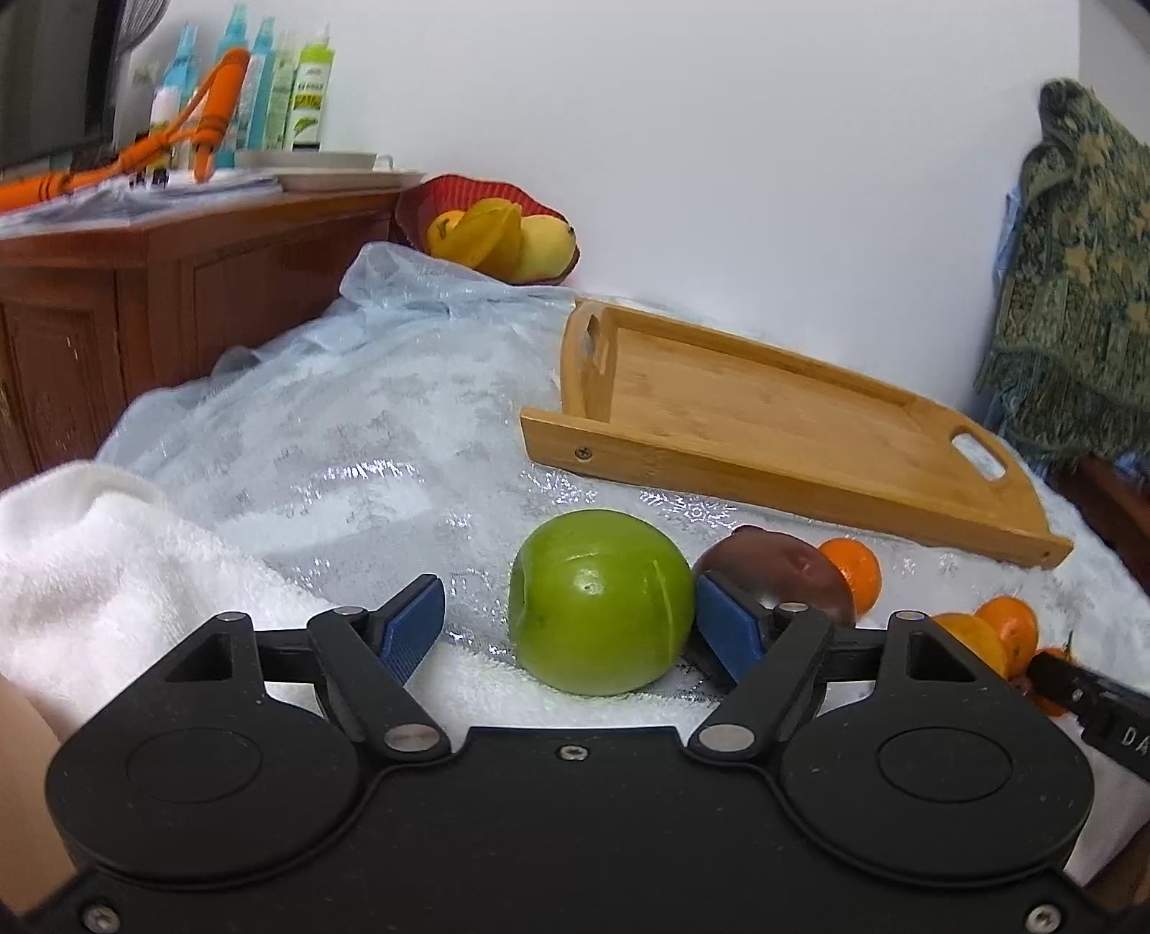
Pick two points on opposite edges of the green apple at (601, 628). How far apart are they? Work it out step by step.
True span: about 5.5 cm
Edge pixels: (601, 510), (601, 695)
Span in the image = 695 - 510 = 185 px
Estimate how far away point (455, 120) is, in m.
0.643
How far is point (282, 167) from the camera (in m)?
0.416
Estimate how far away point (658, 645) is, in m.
0.142
